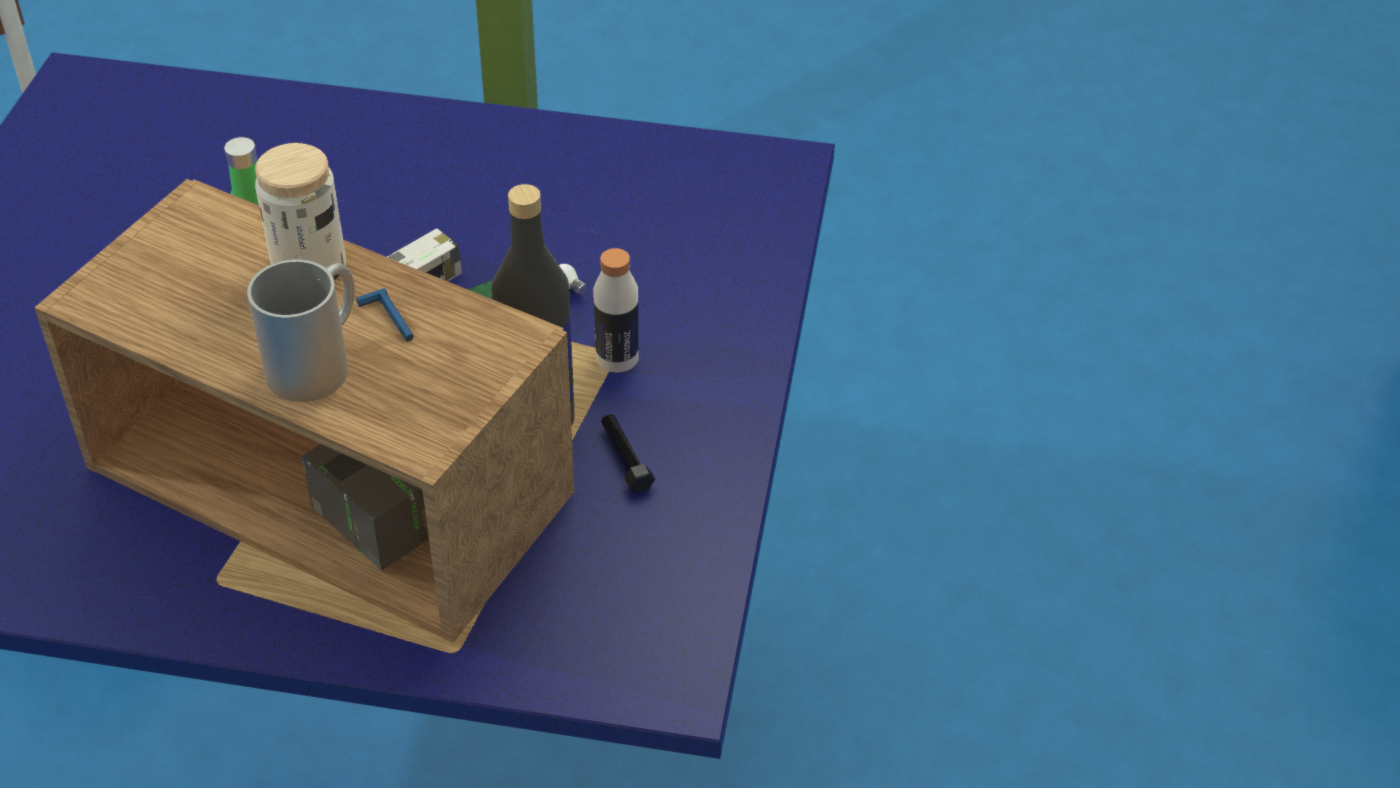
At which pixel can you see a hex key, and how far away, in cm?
(389, 309), 174.1 cm

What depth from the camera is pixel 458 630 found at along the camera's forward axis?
5.773 ft

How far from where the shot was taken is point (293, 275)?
165.4 centimetres

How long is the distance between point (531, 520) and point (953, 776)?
1.157 metres

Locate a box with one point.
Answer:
(366,505)

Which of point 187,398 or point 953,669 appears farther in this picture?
point 953,669

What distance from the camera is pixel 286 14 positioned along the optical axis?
160.63 inches

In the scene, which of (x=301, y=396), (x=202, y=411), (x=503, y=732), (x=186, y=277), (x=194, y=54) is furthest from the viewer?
(x=194, y=54)

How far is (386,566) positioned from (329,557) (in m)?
0.058

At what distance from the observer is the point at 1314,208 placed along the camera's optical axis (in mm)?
3675

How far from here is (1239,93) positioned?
3936 millimetres

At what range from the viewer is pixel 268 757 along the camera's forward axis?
2.750 meters

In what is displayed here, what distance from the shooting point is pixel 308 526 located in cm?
184.1

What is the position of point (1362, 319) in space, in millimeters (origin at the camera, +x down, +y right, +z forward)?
(-138, 1224, 3453)

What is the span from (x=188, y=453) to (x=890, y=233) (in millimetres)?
1950

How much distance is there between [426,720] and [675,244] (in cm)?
99.5

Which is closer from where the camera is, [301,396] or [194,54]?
[301,396]

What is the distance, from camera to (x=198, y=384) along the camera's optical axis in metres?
1.688

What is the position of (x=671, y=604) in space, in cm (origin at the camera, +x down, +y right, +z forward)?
(20.2, -2.7, 179.6)
